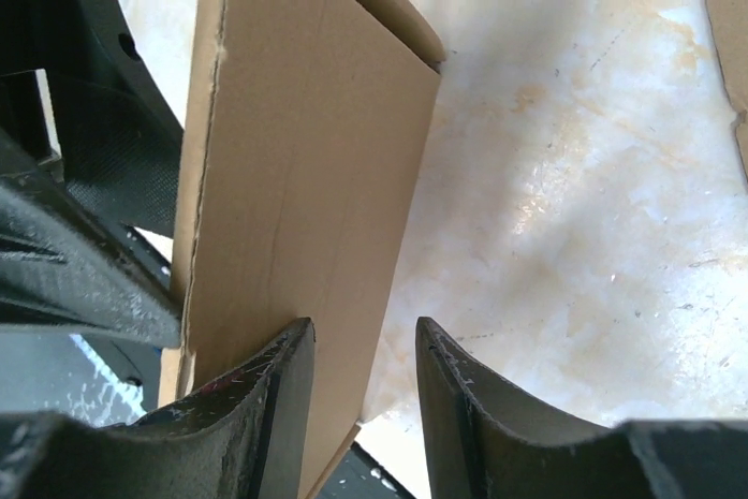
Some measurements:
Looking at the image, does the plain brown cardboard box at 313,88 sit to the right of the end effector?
No.
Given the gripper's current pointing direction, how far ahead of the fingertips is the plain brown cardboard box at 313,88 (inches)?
2.0 in.
